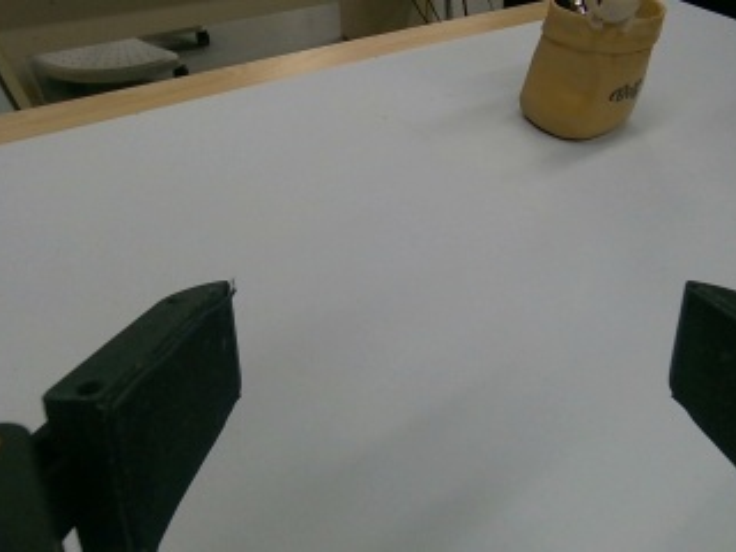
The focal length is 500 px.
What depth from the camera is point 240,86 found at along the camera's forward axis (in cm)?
43.9

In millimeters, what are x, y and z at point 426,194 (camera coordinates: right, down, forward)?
(35, -49, 297)

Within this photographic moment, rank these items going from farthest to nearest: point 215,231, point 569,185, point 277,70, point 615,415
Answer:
point 277,70, point 569,185, point 215,231, point 615,415

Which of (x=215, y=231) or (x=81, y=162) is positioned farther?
(x=81, y=162)

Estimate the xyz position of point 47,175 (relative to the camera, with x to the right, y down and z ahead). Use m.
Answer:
(-0.195, -0.061, 0.317)

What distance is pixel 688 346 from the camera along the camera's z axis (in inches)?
3.49

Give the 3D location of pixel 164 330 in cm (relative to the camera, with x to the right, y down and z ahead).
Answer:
(-3.0, 0.8, 7.6)

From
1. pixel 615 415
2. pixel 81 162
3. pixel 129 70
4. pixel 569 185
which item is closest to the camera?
pixel 615 415

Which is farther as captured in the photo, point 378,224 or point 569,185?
point 569,185

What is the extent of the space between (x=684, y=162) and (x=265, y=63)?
0.371 m

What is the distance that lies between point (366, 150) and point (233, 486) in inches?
8.89

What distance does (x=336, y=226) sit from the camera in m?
0.278

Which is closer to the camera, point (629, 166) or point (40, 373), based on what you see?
point (40, 373)

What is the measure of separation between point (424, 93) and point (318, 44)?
180.7cm

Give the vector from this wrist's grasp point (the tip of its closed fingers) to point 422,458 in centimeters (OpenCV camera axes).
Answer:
(0.2, 5.9, 6.9)

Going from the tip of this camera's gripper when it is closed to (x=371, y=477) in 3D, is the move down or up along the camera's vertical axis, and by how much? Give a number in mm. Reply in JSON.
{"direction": "down", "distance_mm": 64}

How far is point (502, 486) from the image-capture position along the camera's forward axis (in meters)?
0.173

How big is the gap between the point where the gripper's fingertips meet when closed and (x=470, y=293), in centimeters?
13.1

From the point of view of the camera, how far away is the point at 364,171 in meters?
0.315

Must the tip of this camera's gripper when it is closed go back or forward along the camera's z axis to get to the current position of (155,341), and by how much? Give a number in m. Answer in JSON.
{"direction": "back", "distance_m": 0.040}

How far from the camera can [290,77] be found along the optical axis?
0.453 m

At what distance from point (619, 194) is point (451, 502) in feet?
0.711

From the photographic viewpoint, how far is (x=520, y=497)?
0.557ft

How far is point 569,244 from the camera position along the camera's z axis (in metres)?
0.262

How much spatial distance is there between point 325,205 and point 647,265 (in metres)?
0.178

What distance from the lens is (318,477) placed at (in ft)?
0.584

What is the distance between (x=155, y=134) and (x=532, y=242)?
0.262m
